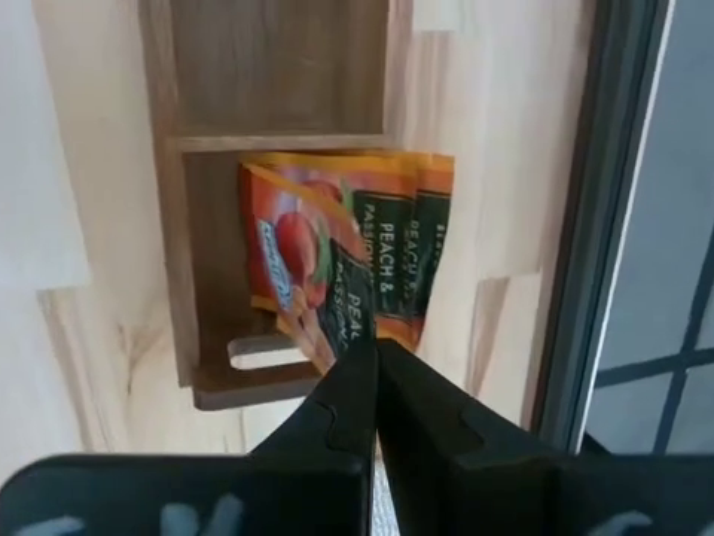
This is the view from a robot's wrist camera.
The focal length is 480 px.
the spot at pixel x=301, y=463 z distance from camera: 1.4 in.
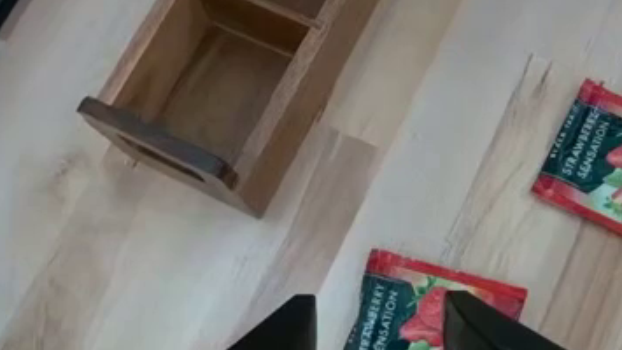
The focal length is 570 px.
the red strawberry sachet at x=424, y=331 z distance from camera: 9.8 in.
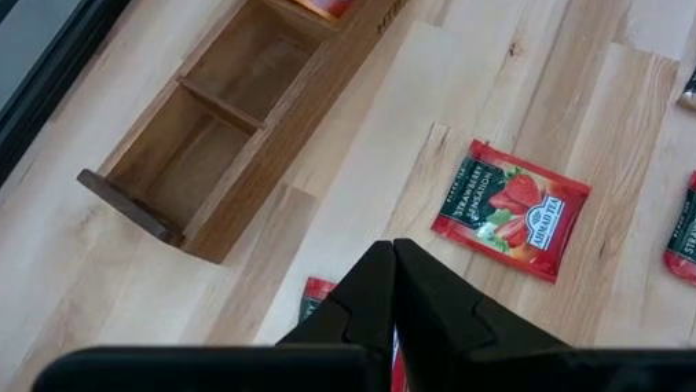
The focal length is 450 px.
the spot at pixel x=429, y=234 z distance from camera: 10.8 in.
